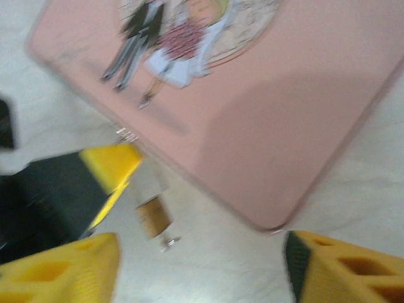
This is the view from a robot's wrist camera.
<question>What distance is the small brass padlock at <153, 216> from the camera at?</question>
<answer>7.5 inches</answer>
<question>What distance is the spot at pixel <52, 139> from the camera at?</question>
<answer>11.8 inches</answer>
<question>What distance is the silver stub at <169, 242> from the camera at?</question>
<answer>9.1 inches</answer>
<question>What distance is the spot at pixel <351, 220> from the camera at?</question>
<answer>7.2 inches</answer>
